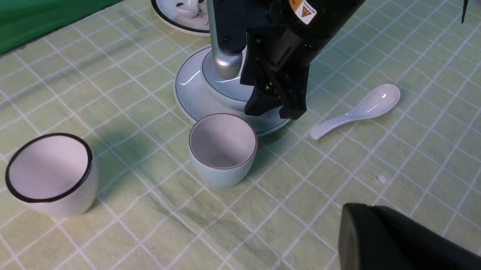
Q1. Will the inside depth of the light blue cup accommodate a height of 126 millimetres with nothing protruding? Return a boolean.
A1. False

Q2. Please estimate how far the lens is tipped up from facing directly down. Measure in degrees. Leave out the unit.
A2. 35

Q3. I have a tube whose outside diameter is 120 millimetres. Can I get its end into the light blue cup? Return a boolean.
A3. False

